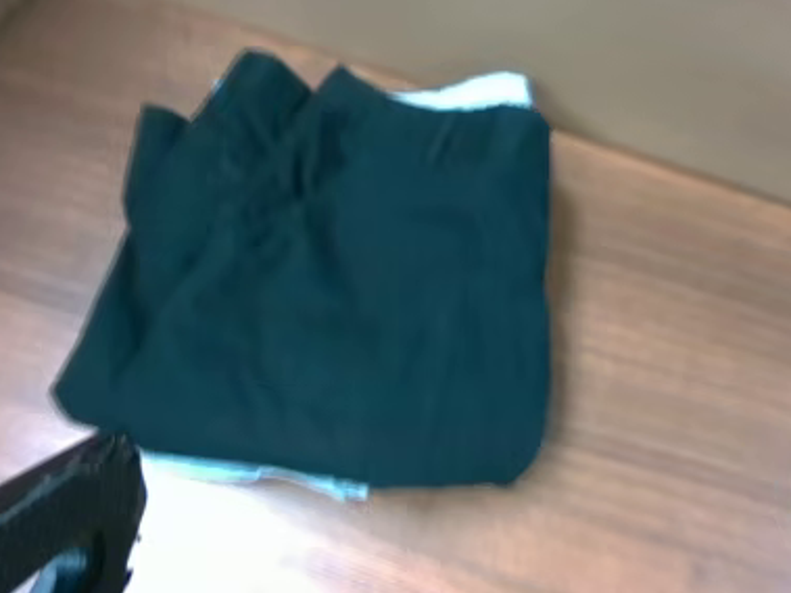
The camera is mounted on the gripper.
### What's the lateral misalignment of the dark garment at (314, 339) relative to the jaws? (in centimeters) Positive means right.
-9.3

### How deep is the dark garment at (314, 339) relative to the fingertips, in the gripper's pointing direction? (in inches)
10.0

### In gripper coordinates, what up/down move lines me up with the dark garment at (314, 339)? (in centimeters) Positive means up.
-16.2

